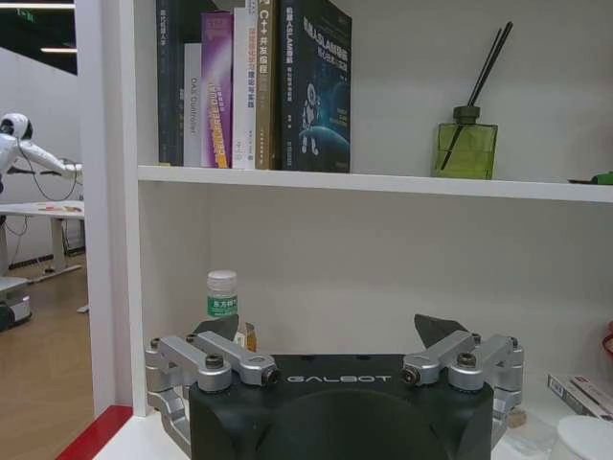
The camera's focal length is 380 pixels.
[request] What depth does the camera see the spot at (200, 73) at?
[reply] Maybe 48.9cm.
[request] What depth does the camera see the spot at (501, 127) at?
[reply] Maybe 60.9cm.
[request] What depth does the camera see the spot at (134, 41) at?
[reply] Maybe 42.7cm.
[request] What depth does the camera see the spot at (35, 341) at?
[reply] Maybe 225.9cm.
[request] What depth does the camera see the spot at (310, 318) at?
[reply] Maybe 69.5cm.
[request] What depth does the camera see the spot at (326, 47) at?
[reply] Maybe 53.8cm.
